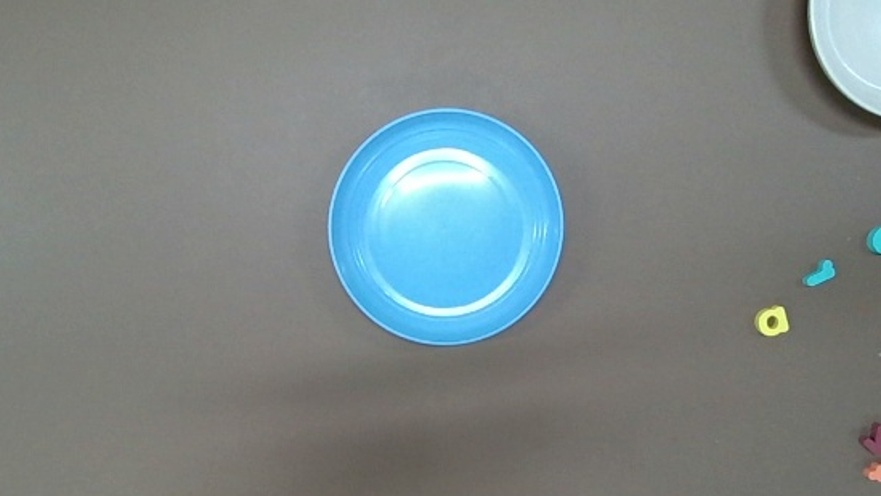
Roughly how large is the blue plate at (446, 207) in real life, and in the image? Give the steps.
True size ~ 19.8 cm
Edge pixels: (446, 109), (446, 344)
Size in the image = 344 - 109 = 235 px
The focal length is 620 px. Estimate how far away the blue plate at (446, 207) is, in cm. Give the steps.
Distance from the camera = focal length * true size / size in the image = 620 * 19.8 / 235 = 52.2 cm
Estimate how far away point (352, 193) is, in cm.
52.9
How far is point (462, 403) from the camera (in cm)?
56.8
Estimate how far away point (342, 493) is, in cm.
58.3
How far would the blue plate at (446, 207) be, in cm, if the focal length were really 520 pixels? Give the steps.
Distance from the camera = focal length * true size / size in the image = 520 * 19.8 / 235 = 43.8 cm
